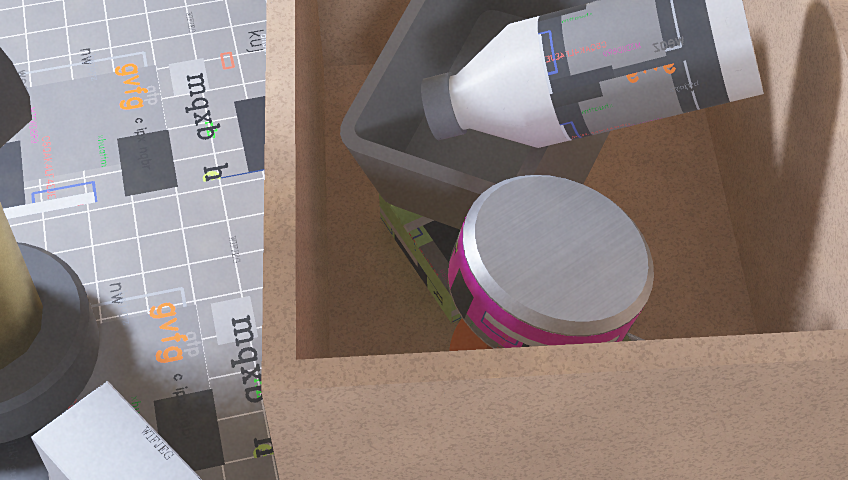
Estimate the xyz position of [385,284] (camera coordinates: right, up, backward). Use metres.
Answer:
(-0.022, -0.025, -0.800)

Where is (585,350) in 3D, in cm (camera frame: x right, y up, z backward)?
(5.9, -4.0, -51.6)

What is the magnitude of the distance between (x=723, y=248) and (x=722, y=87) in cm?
21.0

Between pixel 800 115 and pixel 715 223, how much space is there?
0.513 ft

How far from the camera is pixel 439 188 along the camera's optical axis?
69.5cm

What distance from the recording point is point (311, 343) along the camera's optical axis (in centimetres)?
61.4

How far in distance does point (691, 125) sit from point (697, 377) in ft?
1.23

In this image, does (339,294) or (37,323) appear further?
(339,294)

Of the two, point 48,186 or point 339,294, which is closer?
point 339,294

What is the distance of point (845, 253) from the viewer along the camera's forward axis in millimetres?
618

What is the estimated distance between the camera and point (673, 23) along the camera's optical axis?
0.61 meters

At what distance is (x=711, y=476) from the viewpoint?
582mm

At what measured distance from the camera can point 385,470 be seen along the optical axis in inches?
22.12

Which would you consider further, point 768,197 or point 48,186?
point 48,186

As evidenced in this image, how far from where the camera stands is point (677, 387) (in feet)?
1.71

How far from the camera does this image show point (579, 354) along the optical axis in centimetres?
51.5

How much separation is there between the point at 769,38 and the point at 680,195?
14.0cm

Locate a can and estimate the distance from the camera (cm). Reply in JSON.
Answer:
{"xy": [548, 265], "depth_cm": 59.2}
